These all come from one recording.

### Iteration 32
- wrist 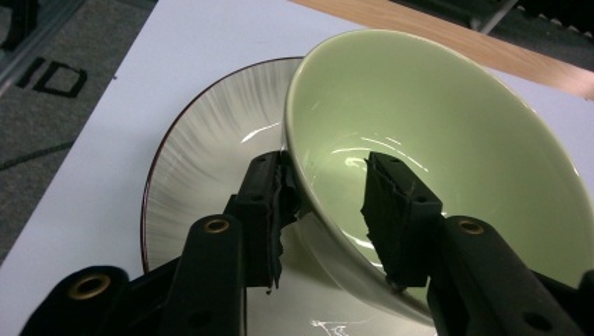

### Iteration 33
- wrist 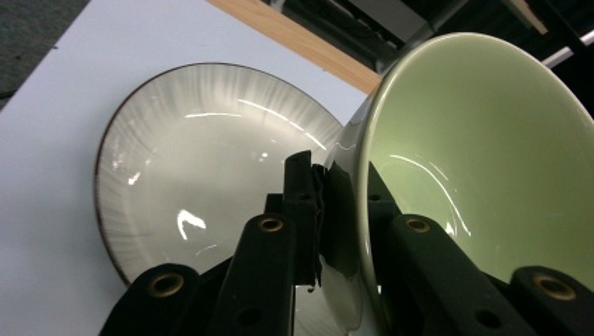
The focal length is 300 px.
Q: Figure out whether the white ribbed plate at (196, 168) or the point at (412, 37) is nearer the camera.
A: the white ribbed plate at (196, 168)
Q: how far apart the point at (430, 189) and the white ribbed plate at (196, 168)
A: about 14 centimeters
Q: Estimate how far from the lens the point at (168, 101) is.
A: about 17 centimeters
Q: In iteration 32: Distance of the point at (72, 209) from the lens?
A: about 13 centimeters
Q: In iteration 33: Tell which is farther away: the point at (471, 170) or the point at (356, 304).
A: the point at (471, 170)
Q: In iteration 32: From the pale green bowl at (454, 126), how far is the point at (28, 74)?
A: about 108 centimeters
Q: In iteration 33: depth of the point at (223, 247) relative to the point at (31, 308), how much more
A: about 5 centimeters
